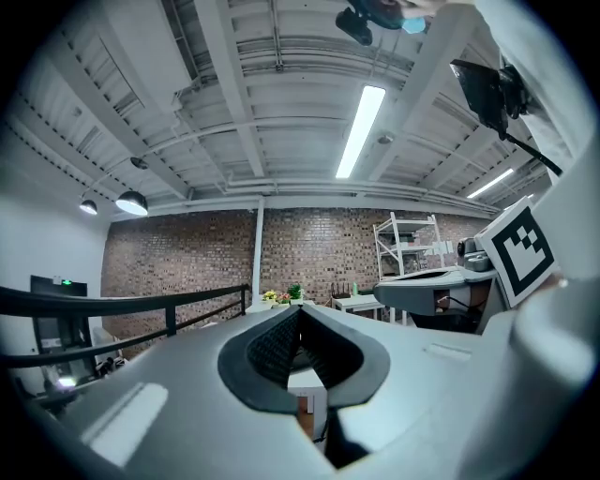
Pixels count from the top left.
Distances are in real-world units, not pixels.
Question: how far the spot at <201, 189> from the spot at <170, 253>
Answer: 5.0 feet.

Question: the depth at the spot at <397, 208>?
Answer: 8.8 feet.

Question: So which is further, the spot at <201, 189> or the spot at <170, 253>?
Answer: The spot at <201, 189>.

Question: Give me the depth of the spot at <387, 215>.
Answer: 8.7 feet.

